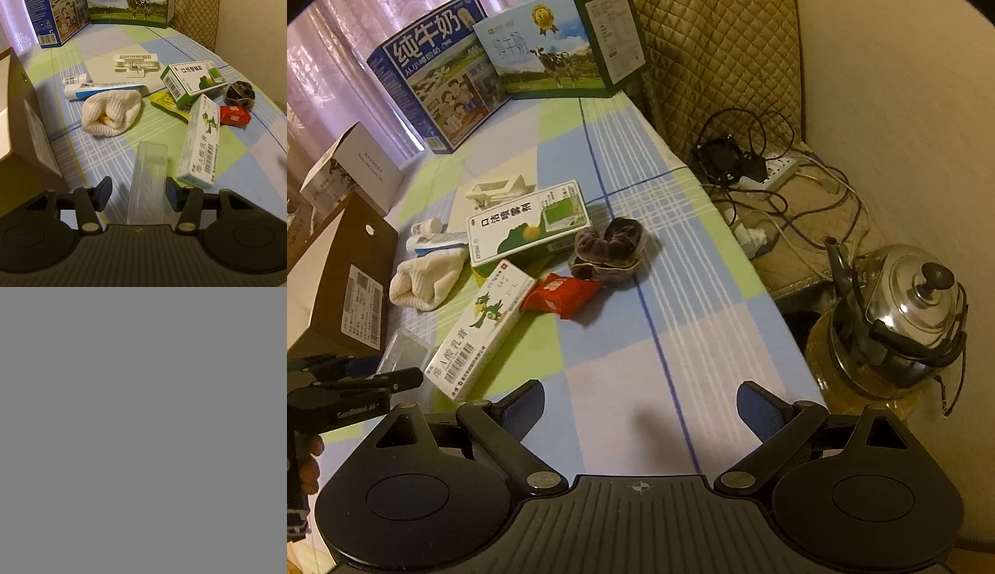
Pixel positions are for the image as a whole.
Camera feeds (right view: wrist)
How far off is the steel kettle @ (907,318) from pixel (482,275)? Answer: approx. 50.0 cm
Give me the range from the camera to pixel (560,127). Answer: approx. 42.9 cm
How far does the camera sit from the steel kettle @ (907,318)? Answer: approx. 33.2 cm
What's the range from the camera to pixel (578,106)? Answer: approx. 45.1 cm
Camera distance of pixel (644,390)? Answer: approx. 22.4 cm
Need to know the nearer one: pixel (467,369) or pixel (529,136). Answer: pixel (467,369)
